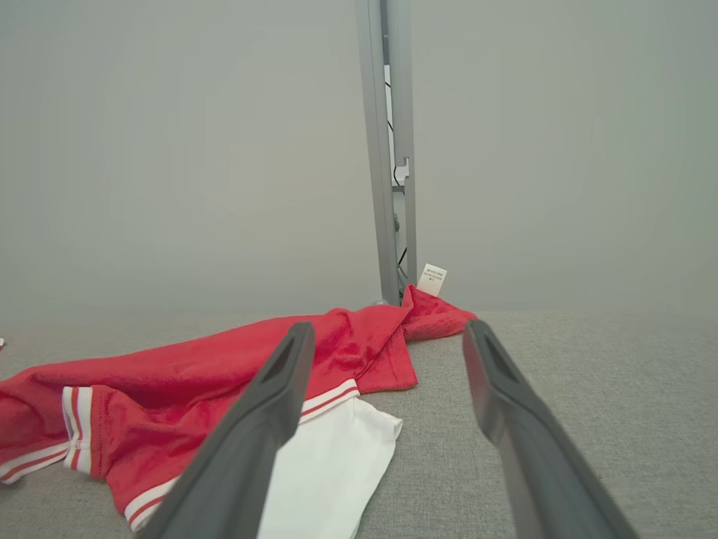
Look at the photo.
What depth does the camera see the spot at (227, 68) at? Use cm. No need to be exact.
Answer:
60 cm
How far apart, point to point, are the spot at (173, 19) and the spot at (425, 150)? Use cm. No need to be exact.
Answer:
42 cm
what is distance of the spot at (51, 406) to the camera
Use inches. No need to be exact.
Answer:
10 in
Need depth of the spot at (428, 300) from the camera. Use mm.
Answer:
385 mm
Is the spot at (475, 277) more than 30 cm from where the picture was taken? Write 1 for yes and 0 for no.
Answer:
1
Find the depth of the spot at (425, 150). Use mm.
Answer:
615 mm
